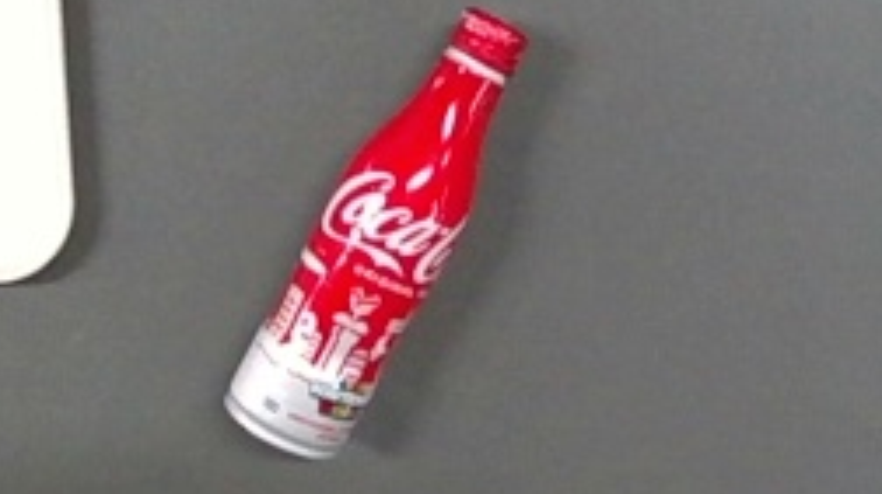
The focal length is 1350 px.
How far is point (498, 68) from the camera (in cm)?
52.1
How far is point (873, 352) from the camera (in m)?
0.565
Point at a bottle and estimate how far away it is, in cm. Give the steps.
Position in the image: (383, 239)
Edge pixels: (274, 443), (499, 19)
Apparent size = √((499 - 274)² + (443 - 19)²) = 480 px
Actual size ≈ 18.7 cm
Depth = focal length × actual size / apparent size = 1350 × 18.7 / 480 = 52.6 cm
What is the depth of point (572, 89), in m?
0.554
